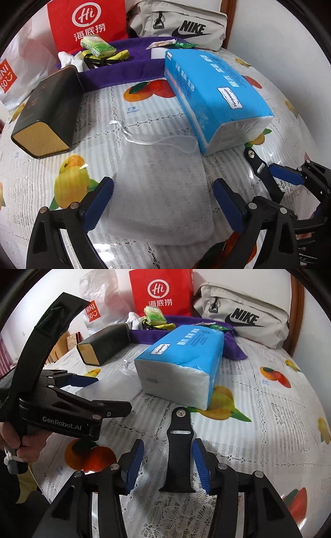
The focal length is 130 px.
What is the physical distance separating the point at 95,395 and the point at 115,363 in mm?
96

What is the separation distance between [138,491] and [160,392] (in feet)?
0.38

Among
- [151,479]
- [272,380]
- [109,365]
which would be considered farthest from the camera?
[109,365]

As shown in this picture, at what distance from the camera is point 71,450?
0.12 meters

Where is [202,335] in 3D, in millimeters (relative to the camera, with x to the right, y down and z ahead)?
(50, -108, 158)

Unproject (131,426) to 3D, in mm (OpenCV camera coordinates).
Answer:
(-42, 19, 141)

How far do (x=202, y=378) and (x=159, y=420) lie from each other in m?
0.07

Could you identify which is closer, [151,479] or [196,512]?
[196,512]

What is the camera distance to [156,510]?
8.4cm

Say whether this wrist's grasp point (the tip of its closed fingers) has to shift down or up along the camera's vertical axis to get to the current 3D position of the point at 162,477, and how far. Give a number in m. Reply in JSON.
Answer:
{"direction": "down", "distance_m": 0.025}

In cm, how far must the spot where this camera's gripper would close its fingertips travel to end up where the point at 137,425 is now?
4.2

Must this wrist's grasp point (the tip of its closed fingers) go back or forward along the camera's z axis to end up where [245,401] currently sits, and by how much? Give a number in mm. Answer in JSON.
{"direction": "forward", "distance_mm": 24}

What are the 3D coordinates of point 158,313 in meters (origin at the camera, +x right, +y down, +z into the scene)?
(-0.030, -0.293, 0.306)

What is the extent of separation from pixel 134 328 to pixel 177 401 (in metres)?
0.29

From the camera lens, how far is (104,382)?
0.656 ft

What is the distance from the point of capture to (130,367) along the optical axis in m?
0.22

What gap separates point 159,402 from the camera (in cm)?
16.1

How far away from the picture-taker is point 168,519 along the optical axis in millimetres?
78

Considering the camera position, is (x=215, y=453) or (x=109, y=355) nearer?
(x=215, y=453)

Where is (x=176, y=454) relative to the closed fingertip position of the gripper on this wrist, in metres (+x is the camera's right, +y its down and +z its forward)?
(0.007, 0.006, -0.013)

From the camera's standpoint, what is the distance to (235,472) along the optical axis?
0.204 ft

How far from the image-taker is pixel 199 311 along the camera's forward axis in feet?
1.19

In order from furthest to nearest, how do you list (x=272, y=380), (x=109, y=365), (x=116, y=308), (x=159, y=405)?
(x=116, y=308)
(x=109, y=365)
(x=272, y=380)
(x=159, y=405)

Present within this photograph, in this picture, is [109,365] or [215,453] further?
[109,365]

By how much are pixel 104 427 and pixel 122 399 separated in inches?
1.82

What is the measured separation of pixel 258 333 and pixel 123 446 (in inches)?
18.70

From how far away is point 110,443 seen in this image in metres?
0.13
